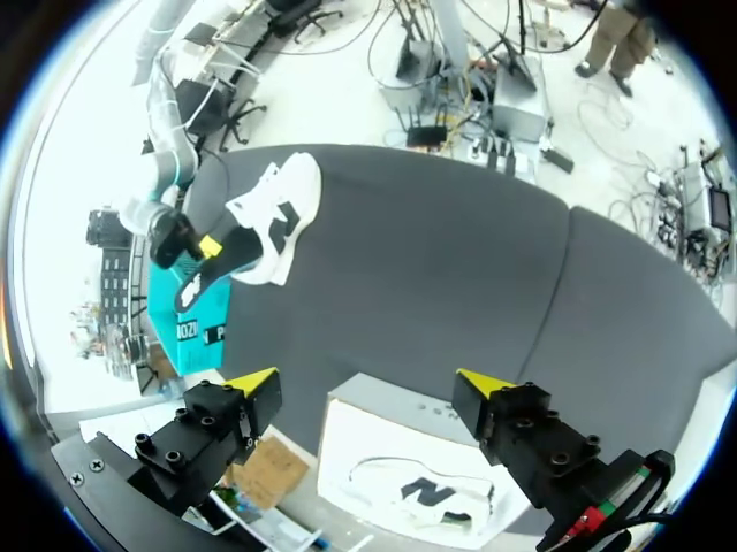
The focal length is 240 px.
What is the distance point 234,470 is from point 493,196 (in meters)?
2.122

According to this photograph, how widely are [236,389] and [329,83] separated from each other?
6.862 ft

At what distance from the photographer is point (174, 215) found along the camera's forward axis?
0.351 metres

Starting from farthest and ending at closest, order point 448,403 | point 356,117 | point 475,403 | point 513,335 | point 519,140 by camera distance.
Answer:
point 356,117 > point 519,140 > point 448,403 > point 513,335 > point 475,403

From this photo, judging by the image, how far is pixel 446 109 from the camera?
0.939m

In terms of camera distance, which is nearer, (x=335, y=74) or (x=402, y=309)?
(x=402, y=309)

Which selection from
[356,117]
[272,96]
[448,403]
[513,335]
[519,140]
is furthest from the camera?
[272,96]

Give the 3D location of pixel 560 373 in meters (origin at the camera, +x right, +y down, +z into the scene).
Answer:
(0.306, 0.146, 0.279)

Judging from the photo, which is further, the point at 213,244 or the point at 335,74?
the point at 335,74

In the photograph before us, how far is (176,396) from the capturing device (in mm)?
2250

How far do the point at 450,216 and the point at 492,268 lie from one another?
0.344ft

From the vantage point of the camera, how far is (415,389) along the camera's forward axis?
1.258ft

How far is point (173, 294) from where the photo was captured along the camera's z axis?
2.481 ft

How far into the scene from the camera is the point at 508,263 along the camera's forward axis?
326 millimetres

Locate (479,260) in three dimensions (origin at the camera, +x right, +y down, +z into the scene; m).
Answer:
(0.169, -0.033, 0.345)

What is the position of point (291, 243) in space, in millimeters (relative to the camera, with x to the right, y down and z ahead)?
(-161, -82, 485)

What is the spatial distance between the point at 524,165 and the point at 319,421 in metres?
1.179

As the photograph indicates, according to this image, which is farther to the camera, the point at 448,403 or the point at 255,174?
the point at 255,174

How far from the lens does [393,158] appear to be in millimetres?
405

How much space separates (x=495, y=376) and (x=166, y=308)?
1107mm

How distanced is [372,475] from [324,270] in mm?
417

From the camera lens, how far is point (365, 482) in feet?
1.170

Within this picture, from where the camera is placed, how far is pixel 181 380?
2428mm
